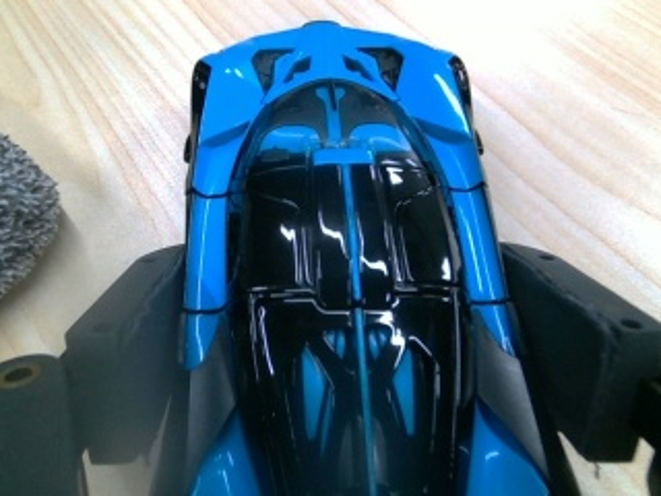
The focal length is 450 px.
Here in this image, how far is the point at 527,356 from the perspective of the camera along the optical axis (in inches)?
2.94

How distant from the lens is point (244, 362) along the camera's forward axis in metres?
0.069

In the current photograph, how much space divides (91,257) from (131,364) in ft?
0.198

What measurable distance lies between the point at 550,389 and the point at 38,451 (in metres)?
0.073

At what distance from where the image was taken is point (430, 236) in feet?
0.253

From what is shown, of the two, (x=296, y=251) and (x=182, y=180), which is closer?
(x=296, y=251)

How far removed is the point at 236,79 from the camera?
9.2cm

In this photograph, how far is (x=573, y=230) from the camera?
12.1cm

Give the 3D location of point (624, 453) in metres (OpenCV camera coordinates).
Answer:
(0.043, 0.030, 0.069)

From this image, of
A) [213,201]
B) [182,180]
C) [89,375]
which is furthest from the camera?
[182,180]

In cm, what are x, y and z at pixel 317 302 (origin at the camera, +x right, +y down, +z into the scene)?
(-0.2, 0.9, 7.0)

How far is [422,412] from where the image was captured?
0.220 ft

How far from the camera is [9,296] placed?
10.6 cm

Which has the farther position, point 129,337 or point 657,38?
point 657,38

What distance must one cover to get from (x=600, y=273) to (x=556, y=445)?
0.209ft

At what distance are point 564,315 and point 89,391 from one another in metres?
0.071

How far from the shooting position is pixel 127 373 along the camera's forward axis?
0.061 meters
